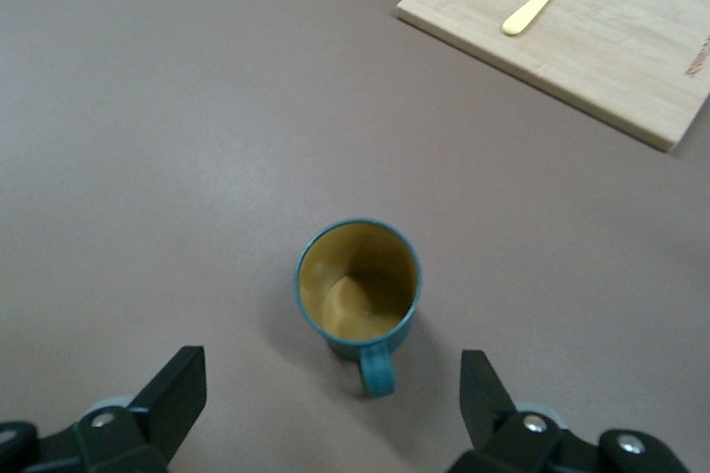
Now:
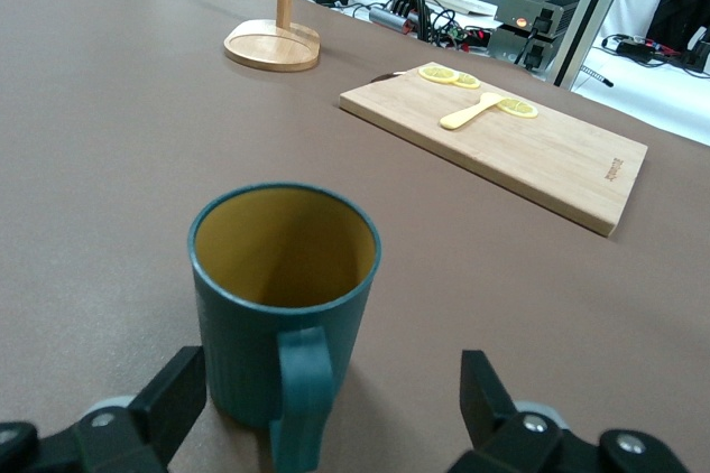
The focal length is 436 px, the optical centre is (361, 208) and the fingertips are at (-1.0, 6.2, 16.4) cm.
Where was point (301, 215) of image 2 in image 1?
[363, 235]
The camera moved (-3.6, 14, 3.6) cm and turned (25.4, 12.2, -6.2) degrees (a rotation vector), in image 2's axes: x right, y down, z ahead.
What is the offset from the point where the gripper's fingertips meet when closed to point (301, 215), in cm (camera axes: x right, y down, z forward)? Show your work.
Match in image 1: (363, 235)
Lens distortion: small
Without the rotation = (363, 235) rotated by (-25.4, -12.2, 6.2) degrees = (245, 447)
Shift in y = 447 - 215 = 232 px
Pixels from centre = 447 - 208 = 239 px
Depth = (focal length * move down - pixels from centre * move ahead) / shift = (436 * 14 - 239 * 3.6) / 232 = (6104 - 860.4) / 232 = 5243.6 / 232 = 22.6 cm
Right of the camera = (x - centre x) * depth / focal length = (301 - 361) * 22.6 / 436 = -3.1 cm
Down from the camera = (y - centre y) * depth / focal length = (215 - 208) * 22.6 / 436 = 0.4 cm
From the fingertips = (right, down, depth) - fingertips = (-3.1, 0.4, 22.6) - (-1.0, 6.2, 16.4) = (-2.1, -5.8, 6.2) cm
Between the fingers? no
